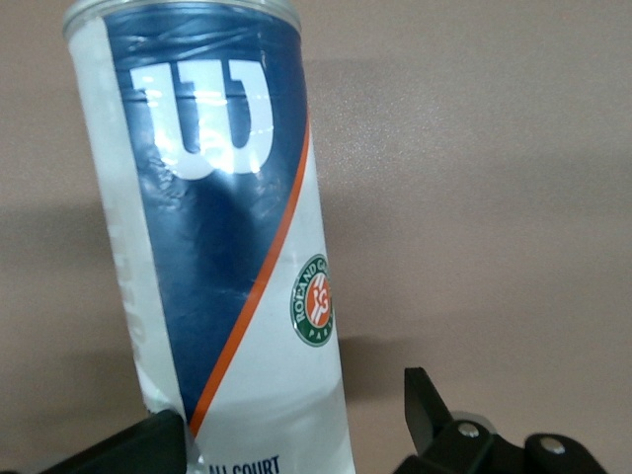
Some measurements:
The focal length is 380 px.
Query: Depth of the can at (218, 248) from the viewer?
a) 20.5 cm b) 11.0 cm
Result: b
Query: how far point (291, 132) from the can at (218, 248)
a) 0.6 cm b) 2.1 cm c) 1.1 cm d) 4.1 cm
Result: d
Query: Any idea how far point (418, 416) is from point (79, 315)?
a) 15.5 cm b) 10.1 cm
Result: a
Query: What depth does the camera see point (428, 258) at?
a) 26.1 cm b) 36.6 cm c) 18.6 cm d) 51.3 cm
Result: c
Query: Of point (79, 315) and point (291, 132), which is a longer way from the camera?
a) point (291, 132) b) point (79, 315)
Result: b
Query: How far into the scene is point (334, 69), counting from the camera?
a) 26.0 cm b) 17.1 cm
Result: b
